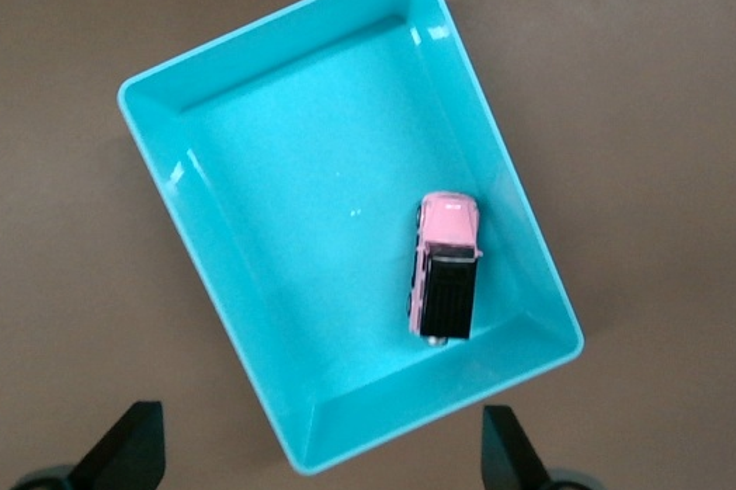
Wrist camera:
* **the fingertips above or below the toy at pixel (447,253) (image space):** Below.
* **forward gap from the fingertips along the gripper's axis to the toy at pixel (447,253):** 0.297 m.
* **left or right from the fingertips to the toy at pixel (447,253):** Right.
